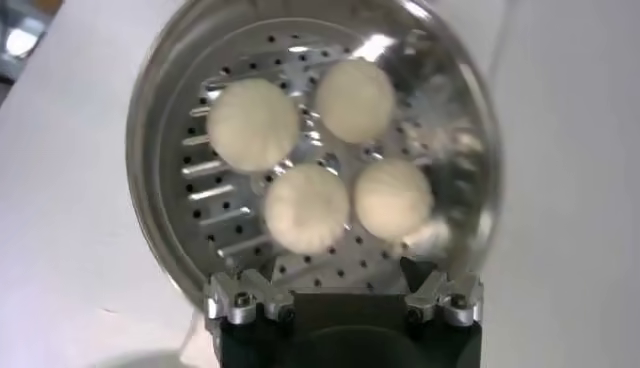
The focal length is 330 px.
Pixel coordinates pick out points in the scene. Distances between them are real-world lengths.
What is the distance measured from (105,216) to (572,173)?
26.26 inches

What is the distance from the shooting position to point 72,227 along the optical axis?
366 mm

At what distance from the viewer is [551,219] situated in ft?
1.63

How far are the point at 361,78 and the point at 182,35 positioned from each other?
145 millimetres

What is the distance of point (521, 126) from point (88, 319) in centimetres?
61.8

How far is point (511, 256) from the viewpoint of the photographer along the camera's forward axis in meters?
0.47

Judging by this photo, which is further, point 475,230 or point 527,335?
point 527,335

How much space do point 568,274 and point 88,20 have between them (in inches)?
29.56

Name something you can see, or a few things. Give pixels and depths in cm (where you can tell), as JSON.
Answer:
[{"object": "steamer", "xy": [160, 201]}, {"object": "baozi", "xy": [306, 206], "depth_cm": 26.1}]

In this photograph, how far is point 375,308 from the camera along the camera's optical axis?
0.502 ft

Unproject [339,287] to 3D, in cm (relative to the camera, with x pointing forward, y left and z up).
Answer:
(30.2, -1.5, -9.4)

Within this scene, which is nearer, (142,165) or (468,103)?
(142,165)

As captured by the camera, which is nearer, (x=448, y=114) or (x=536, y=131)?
(x=448, y=114)

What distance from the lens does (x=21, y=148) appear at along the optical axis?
35.9 cm

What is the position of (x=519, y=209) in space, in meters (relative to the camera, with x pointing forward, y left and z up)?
(0.478, -0.288, -0.035)

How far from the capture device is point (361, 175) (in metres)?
0.30

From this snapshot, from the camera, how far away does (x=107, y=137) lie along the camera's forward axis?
1.264ft

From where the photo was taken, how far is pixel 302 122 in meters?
0.31
